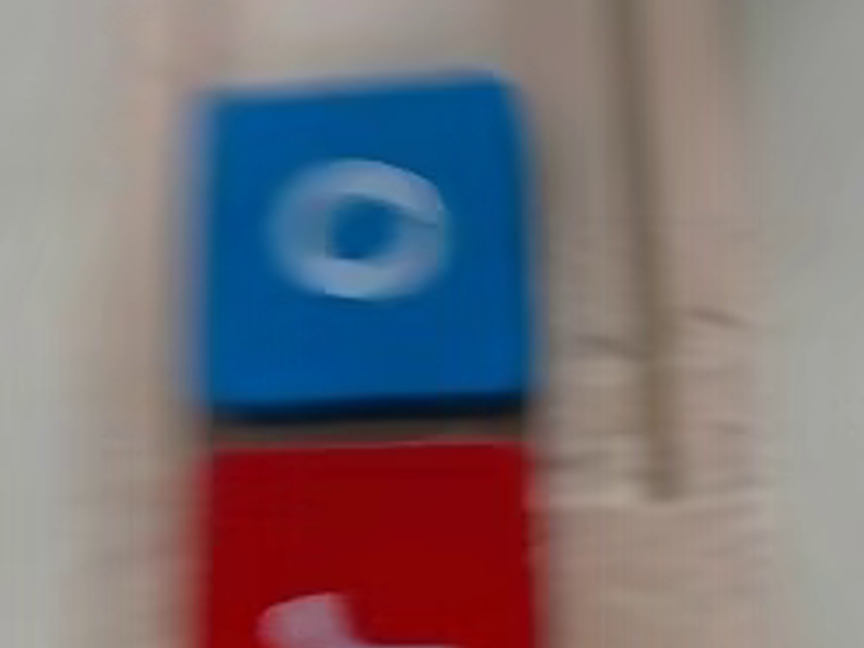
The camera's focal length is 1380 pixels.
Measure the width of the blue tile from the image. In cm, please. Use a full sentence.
The blue tile measures 3.4cm across.
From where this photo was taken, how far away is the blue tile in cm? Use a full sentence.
In this image, the depth of the blue tile is roughly 14.3cm.
